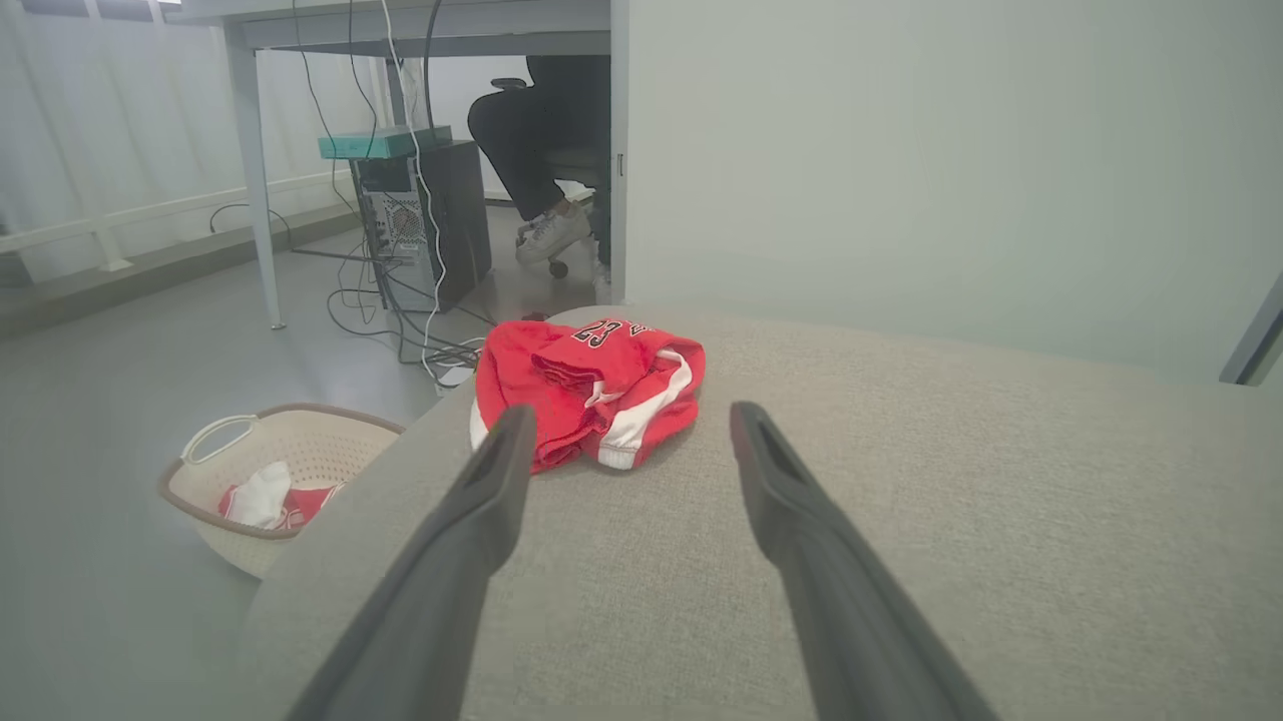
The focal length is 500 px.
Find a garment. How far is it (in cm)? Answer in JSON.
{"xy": [587, 392], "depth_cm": 34.1}
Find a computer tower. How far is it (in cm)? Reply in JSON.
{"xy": [421, 219], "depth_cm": 136.1}
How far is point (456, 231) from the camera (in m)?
1.59
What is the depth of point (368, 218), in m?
1.39
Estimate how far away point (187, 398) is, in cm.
113.8
